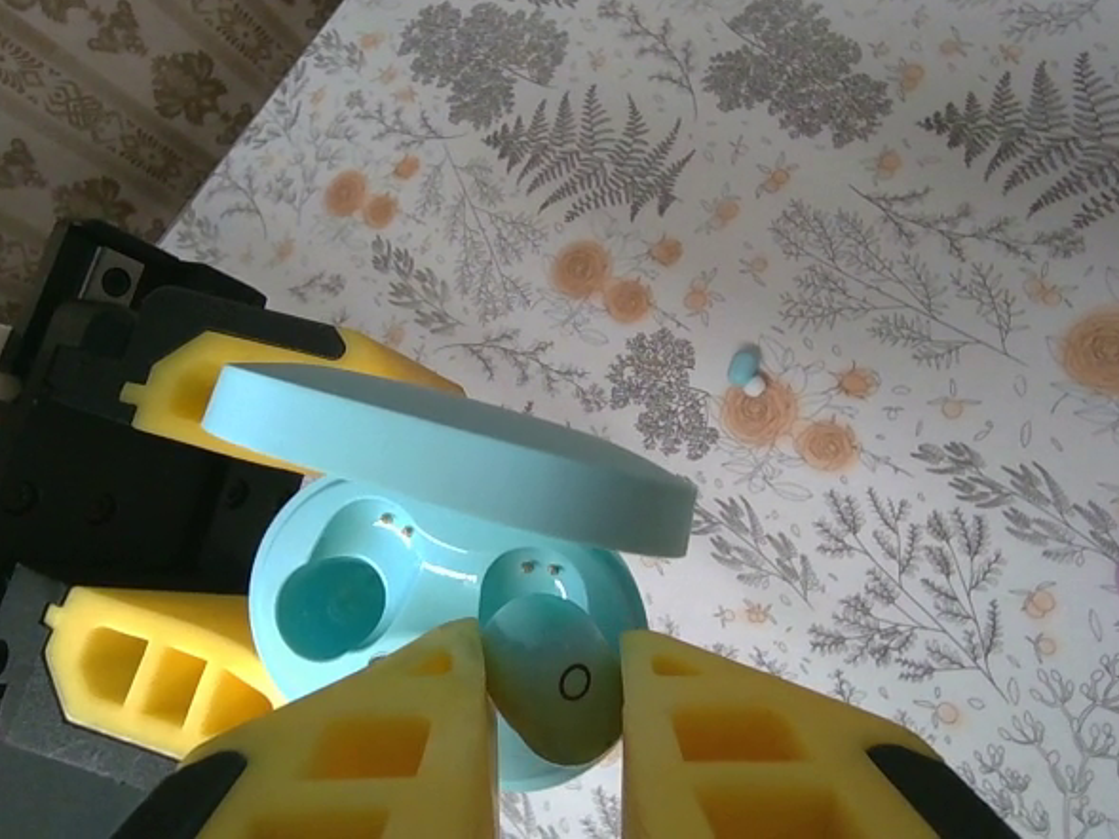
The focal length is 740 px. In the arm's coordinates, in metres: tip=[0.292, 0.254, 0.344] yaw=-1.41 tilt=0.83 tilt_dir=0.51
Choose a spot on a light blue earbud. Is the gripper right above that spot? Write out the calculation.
Light blue earbud: at (568, 678)
Where the gripper would land: (554, 665)
Error right in the picture ≈ 0.005 m
Error up in the picture ≈ -0.002 m
Picture right, in the arm's axes = (cos(yaw), sin(yaw)) = (cos(-1.41), sin(-1.41)) = (0.160, -0.987)
Picture up, in the arm's axes = (-sin(yaw), cos(yaw)) = (0.987, 0.160)
Move = error right × picture right + error up × picture up = 0.005 × (0.160, -0.987) + (-0.002) × (0.987, 0.160) = (-0.001, -0.005) m
Goal = tip + move = (0.292, 0.254) + (-0.001, -0.005) = (0.291, 0.249) m
Length of the move = √((-0.001)² + (-0.005)²) = 0.005 m
Lined up (within 0.02 m)? 0.005 < 0.02, so yes
